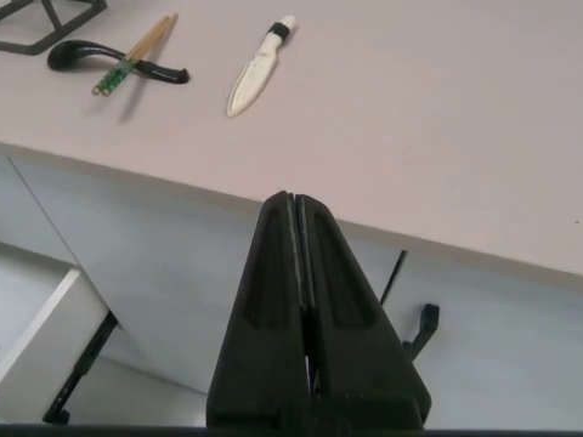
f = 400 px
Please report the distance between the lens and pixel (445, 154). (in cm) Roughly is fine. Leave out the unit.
37
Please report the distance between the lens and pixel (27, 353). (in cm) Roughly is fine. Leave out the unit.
52
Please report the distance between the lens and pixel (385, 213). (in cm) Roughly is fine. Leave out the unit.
32
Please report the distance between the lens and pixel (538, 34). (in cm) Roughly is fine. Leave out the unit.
50
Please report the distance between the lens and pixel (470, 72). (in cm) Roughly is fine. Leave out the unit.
45
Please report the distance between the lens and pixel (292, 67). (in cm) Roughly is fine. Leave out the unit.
47
